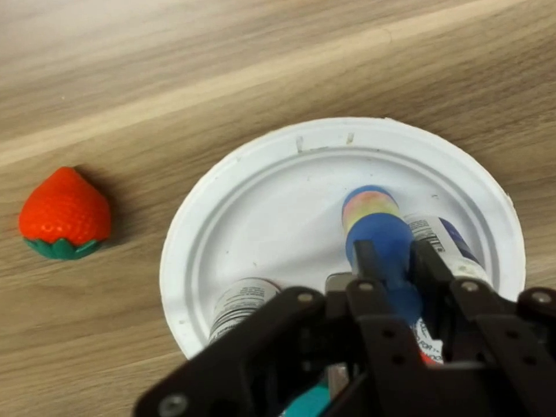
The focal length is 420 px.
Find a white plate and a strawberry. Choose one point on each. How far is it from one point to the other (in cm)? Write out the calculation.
White plate: at (257, 219), depth ≈ 25.3 cm
Strawberry: at (63, 216), depth ≈ 21.3 cm
Offset across the image ≈ 9.1 cm
Depth offset = 25.3 - 21.3 = 4.0 cm
Distance = sqrt(offset across the image^2 + depth offset^2) = sqrt(9.1^2 + 4.0^2) = 9.9 cm
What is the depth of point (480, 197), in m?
0.233
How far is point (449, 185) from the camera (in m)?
0.236
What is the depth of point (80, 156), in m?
0.240
